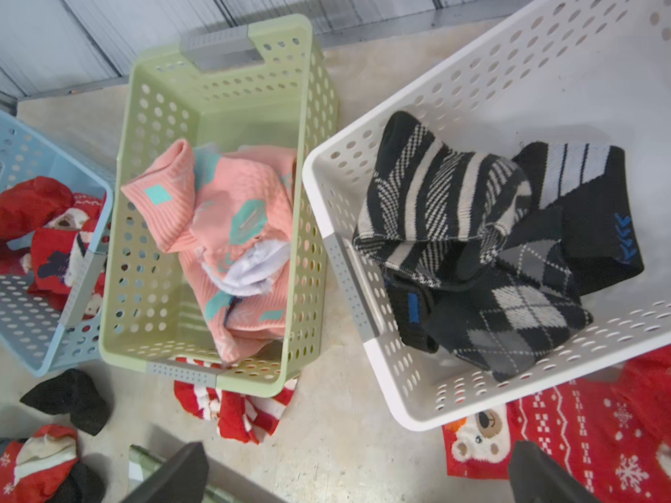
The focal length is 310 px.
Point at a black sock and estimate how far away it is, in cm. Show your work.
Pixel: (63, 395)
Edges: (42, 382), (109, 413)
Size in the image = √((109 − 42)² + (413 − 382)²) = 74 px
True size ≈ 9.6 cm
Depth = focal length × true size ÷ size in the image = 310 × 9.6 ÷ 74 = 40.2 cm
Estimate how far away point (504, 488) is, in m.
0.26
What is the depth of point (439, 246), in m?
0.24
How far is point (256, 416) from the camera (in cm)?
31.3
